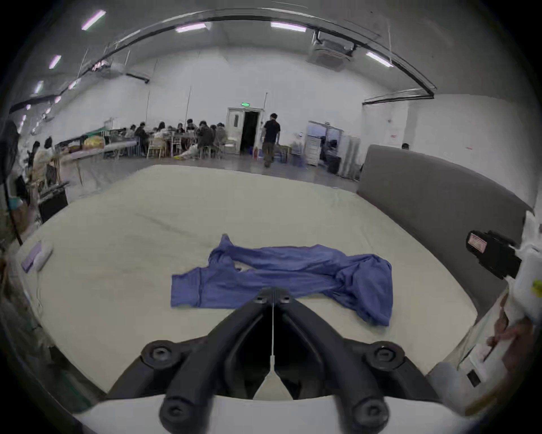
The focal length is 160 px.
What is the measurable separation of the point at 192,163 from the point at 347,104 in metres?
6.895

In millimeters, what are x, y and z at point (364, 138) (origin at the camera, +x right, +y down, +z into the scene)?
(4500, -3807, 6283)

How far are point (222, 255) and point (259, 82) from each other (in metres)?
7.531

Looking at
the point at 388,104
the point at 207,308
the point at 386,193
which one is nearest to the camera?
the point at 207,308

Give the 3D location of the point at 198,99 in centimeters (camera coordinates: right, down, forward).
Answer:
(-319.9, -518.6, 533.6)

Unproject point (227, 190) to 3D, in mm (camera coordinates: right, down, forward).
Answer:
(-238, -147, 857)

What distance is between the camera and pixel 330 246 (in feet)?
1.738

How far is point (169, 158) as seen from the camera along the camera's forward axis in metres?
4.335

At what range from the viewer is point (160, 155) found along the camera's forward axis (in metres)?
4.114

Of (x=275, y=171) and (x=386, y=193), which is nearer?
(x=386, y=193)

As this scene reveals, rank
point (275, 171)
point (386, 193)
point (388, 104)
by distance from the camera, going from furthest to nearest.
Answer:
point (388, 104) > point (275, 171) > point (386, 193)

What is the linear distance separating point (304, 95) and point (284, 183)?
21.953 ft

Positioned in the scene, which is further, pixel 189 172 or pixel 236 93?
pixel 236 93

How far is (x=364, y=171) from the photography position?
130.0 centimetres

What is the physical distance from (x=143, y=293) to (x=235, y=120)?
23.883 ft

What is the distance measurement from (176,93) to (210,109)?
2095 millimetres

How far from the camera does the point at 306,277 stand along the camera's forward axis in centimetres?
37.1

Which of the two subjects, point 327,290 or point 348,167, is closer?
point 327,290

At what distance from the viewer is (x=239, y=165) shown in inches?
180.28

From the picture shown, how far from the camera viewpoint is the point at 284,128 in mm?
6206

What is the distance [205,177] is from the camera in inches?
40.32

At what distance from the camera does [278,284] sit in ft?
1.131

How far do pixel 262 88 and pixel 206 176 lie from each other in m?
6.680
